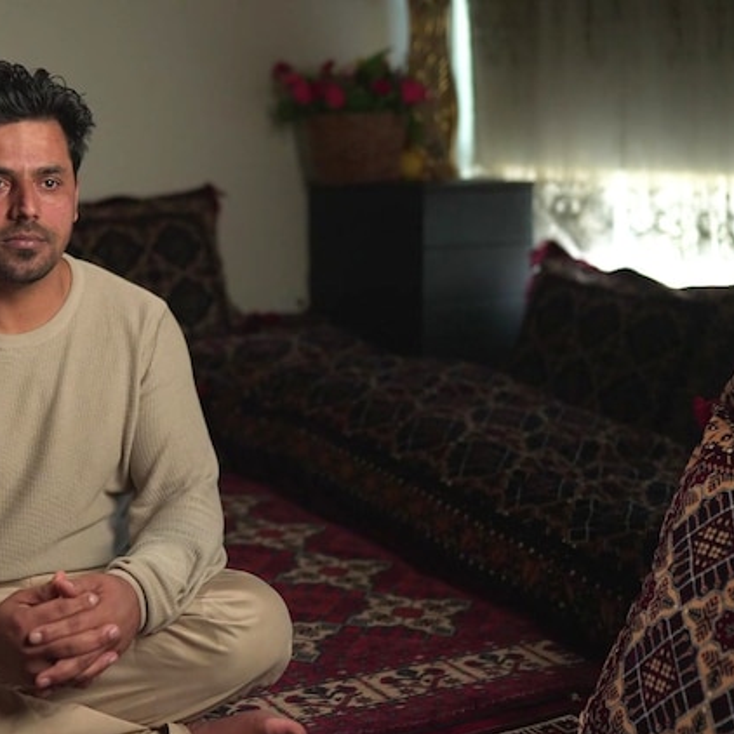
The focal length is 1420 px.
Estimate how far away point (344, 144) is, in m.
4.508
